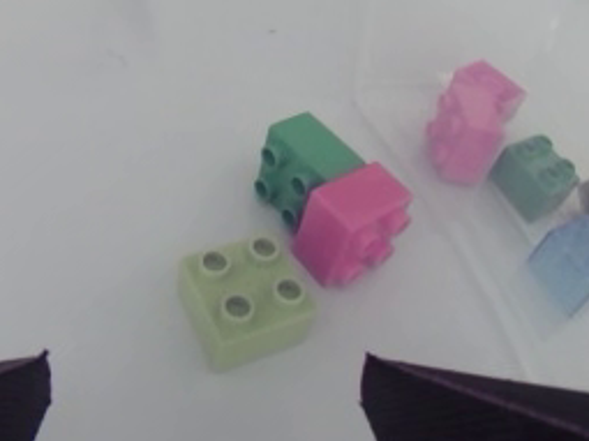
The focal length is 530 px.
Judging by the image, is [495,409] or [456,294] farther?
[456,294]

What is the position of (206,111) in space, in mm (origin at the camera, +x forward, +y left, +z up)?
(231, 39, 49)

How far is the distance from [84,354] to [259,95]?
5.92 inches

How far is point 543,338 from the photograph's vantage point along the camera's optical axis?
7.33 inches

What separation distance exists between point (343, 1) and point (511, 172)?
185 mm

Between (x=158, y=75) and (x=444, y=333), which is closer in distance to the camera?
(x=444, y=333)

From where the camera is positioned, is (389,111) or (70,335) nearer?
(70,335)

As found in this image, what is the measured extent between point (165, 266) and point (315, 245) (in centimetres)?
5.1

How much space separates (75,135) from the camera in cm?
20.5

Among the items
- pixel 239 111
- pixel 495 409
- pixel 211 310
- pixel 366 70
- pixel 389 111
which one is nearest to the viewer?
pixel 495 409

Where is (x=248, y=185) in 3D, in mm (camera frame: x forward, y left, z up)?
(205, 18, 14)

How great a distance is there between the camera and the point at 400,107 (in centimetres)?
26.6

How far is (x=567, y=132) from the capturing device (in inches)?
12.00

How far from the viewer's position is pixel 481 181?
0.235m

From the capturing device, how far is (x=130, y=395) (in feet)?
0.459

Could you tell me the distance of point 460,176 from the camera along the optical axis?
0.229 metres

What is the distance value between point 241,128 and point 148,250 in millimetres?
79

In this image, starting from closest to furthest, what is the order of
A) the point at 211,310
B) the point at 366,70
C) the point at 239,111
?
1. the point at 211,310
2. the point at 239,111
3. the point at 366,70

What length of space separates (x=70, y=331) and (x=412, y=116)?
193 millimetres

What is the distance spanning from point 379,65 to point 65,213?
0.195 meters

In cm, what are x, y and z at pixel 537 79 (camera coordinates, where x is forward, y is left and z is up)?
(32.7, -17.0, 9.6)

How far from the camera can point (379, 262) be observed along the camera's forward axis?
0.610 feet

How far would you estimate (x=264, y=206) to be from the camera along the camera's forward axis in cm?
20.0
